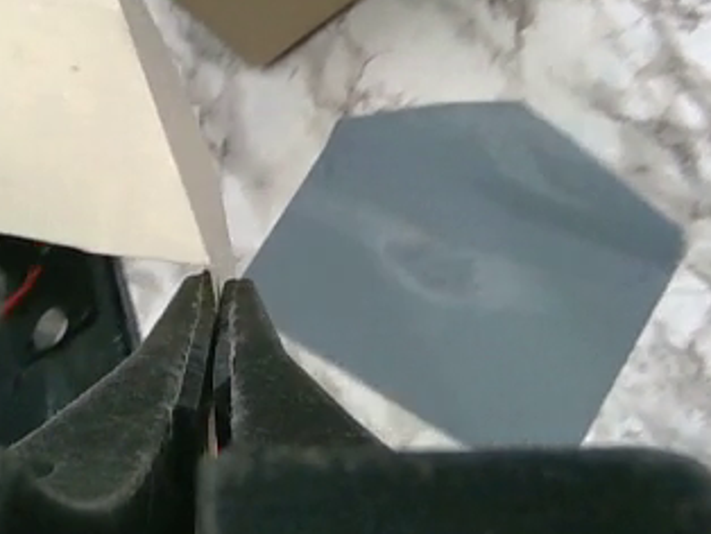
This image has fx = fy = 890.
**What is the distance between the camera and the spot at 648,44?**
Roughly 45.7 cm from the viewpoint.

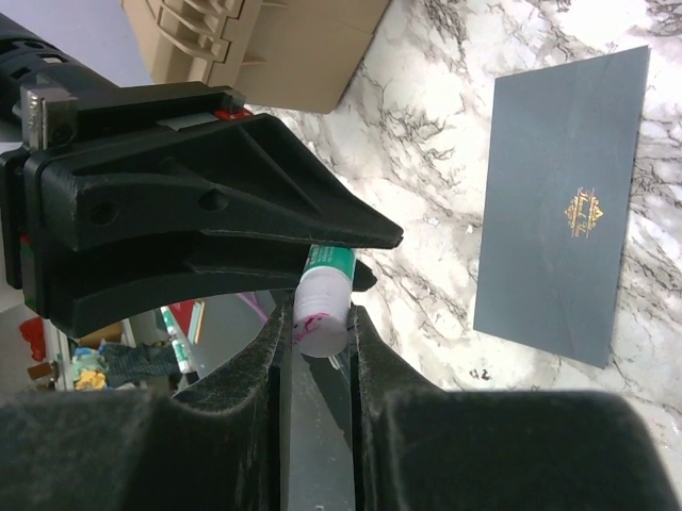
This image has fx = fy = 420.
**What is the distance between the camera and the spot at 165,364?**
Roughly 202.9 cm from the viewpoint.

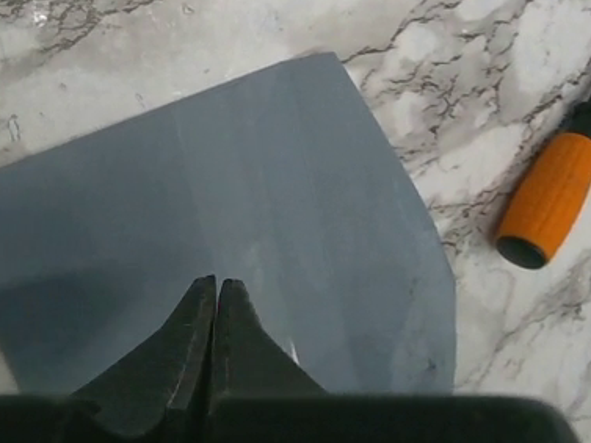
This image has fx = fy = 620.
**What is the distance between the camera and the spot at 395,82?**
Roughly 22.9 cm from the viewpoint.

